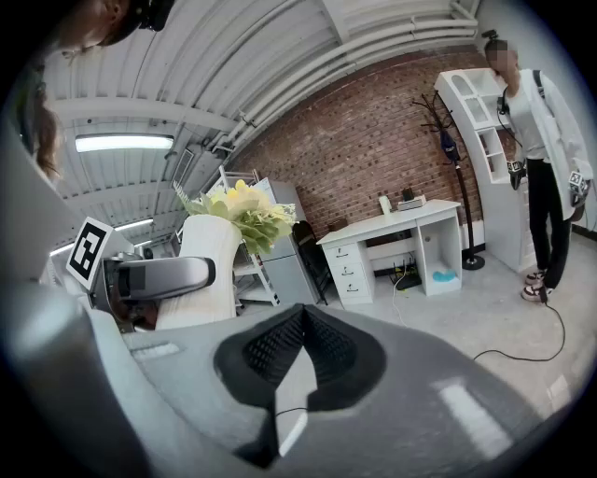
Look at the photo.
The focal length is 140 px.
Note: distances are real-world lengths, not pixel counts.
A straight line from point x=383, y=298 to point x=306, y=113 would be 7.9 feet long.
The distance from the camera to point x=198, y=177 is 8.0 feet.
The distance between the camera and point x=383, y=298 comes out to 4.1 feet.
